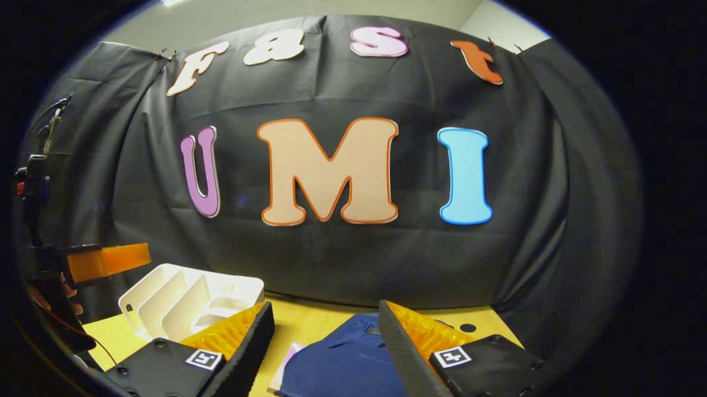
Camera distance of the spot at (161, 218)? 493mm.
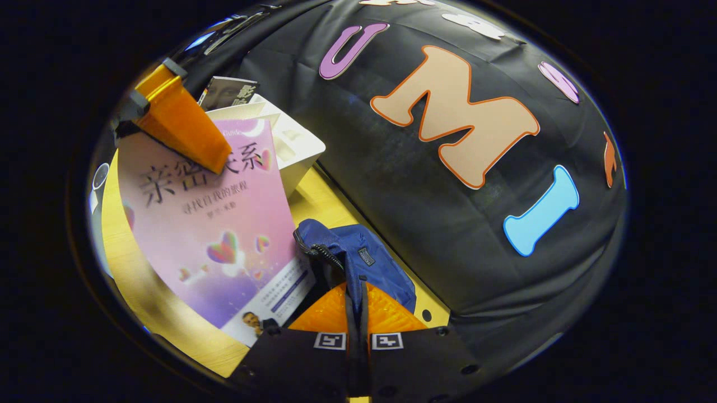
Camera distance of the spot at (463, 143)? 312mm.
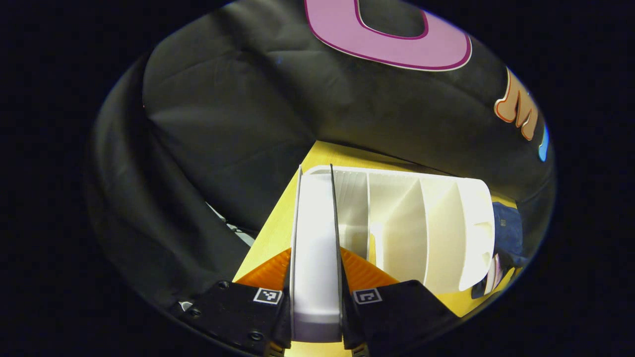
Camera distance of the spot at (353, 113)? 310mm.
